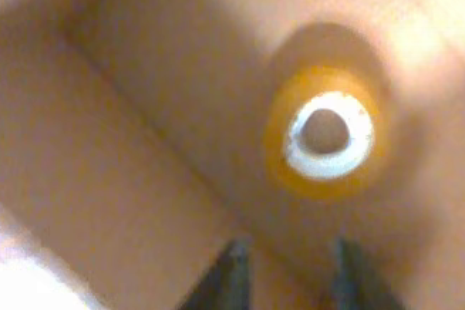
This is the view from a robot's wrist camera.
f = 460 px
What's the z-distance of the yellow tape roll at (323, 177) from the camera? 8.6 in.
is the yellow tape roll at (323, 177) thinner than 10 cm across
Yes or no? Yes.
